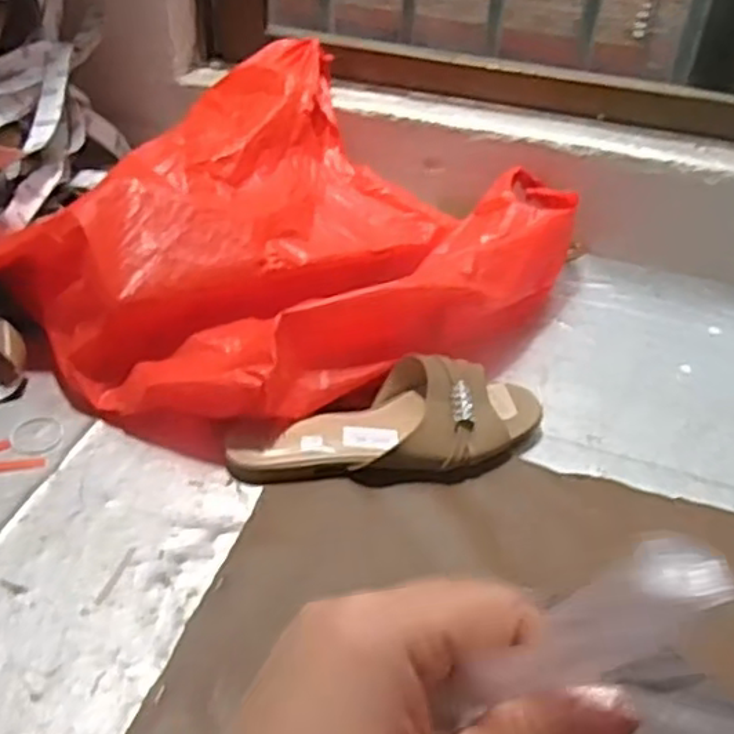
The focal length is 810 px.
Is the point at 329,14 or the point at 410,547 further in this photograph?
the point at 329,14

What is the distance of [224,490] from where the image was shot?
0.572m

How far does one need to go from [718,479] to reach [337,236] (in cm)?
36.6

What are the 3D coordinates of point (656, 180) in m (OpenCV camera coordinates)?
(0.288, -0.188, 0.822)

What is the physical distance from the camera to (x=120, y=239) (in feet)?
2.014

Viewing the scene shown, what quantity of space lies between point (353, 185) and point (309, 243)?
0.118 metres

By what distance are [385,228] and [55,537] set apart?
40.8 centimetres

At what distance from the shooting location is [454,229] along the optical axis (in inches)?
30.62

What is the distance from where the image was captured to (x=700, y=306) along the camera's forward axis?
0.796 m

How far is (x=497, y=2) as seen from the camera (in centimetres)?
92.5

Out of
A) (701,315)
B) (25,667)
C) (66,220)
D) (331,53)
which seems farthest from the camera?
(331,53)

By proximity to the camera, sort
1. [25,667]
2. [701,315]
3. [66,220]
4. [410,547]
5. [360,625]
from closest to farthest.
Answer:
[360,625] → [25,667] → [410,547] → [66,220] → [701,315]

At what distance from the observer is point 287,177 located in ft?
2.481

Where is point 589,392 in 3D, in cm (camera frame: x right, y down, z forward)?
(18.5, 2.1, 68.8)

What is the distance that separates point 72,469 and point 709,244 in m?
0.657

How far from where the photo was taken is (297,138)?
2.560 ft

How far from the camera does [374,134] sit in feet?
2.907

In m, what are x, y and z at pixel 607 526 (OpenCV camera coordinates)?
(0.164, 0.109, 0.567)

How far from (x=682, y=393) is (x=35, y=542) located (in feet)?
1.717

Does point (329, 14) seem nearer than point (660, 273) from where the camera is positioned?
No

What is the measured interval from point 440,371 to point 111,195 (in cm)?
29.5

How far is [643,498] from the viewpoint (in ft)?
1.944

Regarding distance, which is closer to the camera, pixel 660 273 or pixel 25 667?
pixel 25 667
